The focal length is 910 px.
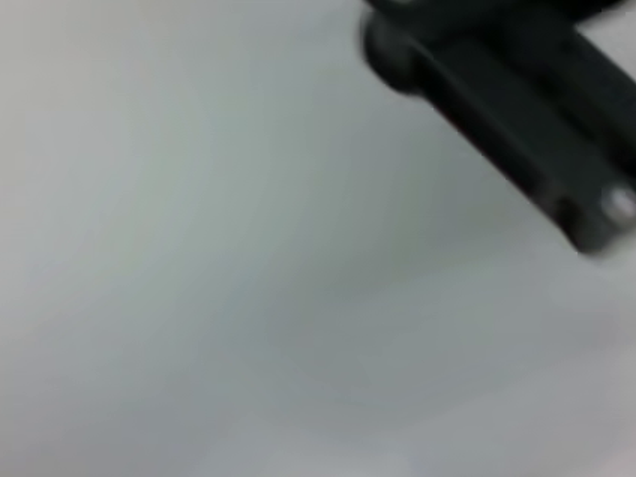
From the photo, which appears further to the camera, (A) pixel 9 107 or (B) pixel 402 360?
(A) pixel 9 107

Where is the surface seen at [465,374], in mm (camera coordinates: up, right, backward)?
(-40, 44, -268)

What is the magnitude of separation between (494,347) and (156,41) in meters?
0.153

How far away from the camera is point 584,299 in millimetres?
270

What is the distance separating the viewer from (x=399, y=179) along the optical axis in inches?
11.31

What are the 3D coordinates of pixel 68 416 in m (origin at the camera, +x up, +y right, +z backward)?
(-0.054, -0.076, -0.279)

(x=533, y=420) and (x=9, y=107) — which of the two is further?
(x=9, y=107)

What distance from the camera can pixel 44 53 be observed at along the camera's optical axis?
0.316 m

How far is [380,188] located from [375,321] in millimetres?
43

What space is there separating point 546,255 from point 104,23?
0.170 meters

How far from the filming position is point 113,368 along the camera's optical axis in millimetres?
282

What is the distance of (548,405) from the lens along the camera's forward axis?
0.862 feet

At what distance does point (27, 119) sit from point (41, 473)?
0.117 meters

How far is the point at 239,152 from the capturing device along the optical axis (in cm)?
29.7

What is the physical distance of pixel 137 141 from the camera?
0.303 metres

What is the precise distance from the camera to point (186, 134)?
0.301m

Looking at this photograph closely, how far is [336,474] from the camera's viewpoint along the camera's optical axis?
0.264 metres

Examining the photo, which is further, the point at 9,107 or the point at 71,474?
the point at 9,107

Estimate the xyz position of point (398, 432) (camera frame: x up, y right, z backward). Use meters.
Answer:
(-0.057, 0.023, -0.266)

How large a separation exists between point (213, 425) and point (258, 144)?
9.1 cm

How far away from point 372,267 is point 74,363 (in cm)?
9.7
